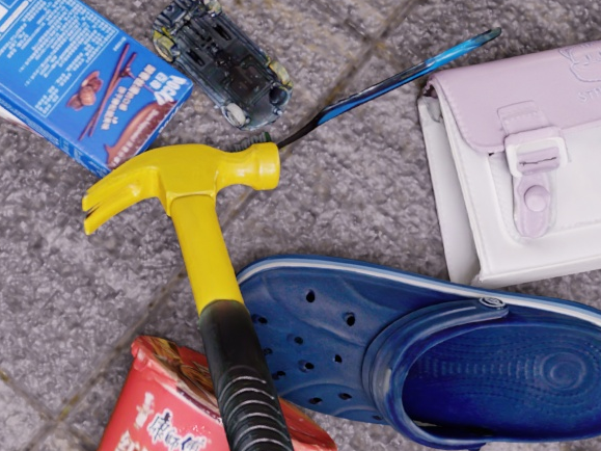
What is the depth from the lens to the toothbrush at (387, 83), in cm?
61.0
